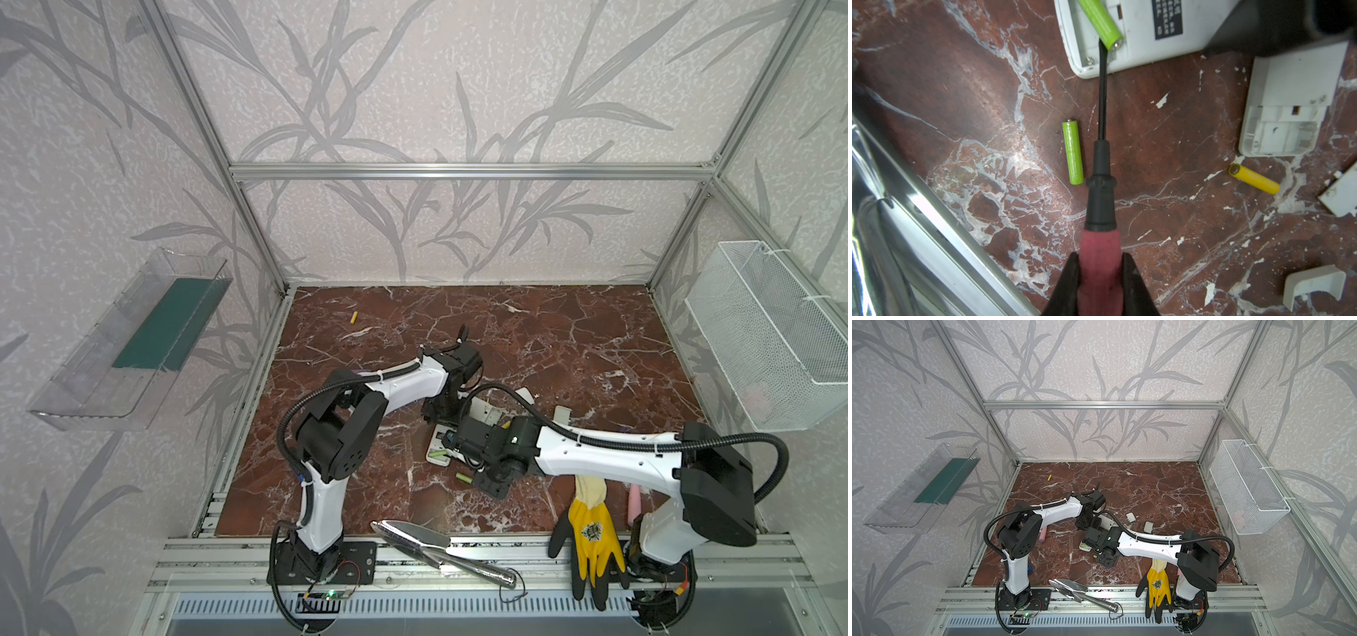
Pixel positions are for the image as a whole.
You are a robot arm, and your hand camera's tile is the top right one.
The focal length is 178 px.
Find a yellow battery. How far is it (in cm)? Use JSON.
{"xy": [1252, 179], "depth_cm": 14.5}
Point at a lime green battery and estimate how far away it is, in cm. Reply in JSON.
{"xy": [1098, 23], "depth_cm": 10.0}
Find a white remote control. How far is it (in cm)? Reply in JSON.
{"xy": [1141, 40], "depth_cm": 10.5}
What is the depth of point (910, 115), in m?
0.120
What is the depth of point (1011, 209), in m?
0.142
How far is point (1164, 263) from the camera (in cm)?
16.9
